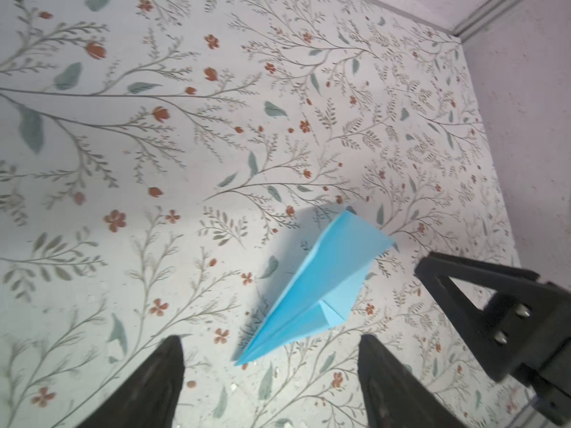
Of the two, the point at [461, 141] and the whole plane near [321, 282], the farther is the point at [461, 141].
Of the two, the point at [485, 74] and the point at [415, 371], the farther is the point at [485, 74].
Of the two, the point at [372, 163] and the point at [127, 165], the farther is the point at [372, 163].
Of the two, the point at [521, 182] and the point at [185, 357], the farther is the point at [521, 182].
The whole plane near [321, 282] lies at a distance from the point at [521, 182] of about 59.1 centimetres.
